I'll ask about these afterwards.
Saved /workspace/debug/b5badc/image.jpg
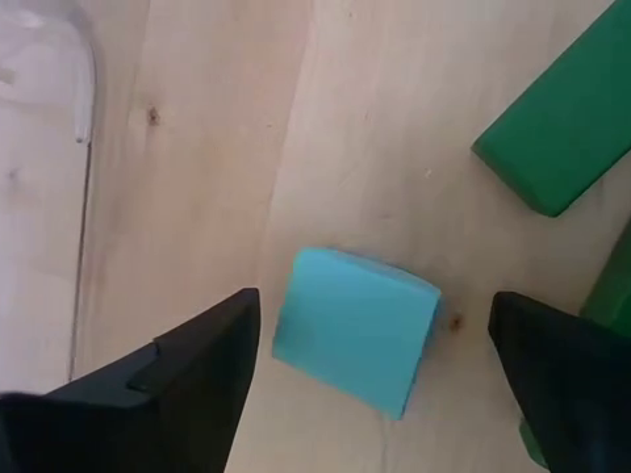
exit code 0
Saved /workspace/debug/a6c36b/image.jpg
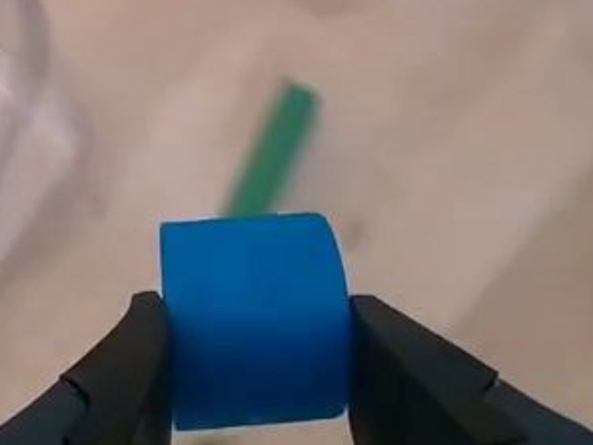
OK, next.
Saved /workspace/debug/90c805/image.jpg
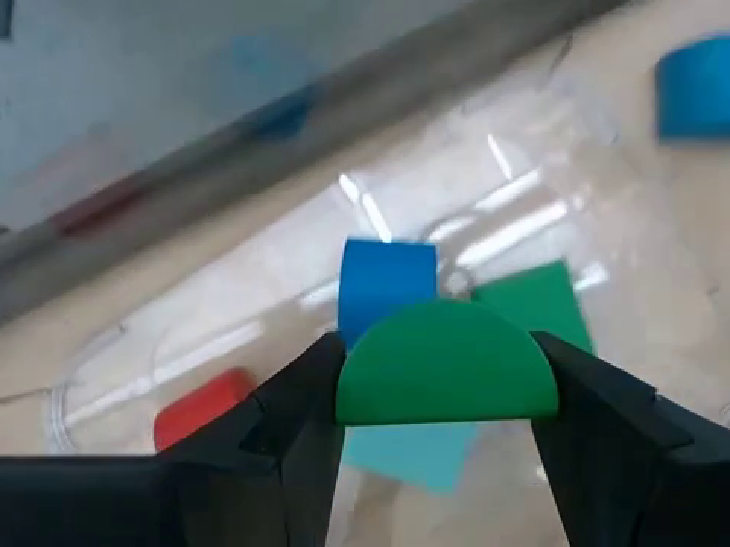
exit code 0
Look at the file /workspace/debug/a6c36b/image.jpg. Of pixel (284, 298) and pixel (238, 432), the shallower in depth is pixel (284, 298).
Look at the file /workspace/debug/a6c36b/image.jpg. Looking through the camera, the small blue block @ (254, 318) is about 9.9 cm away.
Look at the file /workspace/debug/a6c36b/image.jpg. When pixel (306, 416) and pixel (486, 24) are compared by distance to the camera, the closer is pixel (306, 416).
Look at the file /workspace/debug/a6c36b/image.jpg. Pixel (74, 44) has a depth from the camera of 24.9 cm.
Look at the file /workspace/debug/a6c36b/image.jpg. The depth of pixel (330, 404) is 10.4 cm.
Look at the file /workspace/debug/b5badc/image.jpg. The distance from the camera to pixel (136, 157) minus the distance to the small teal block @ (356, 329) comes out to 3.1 cm.
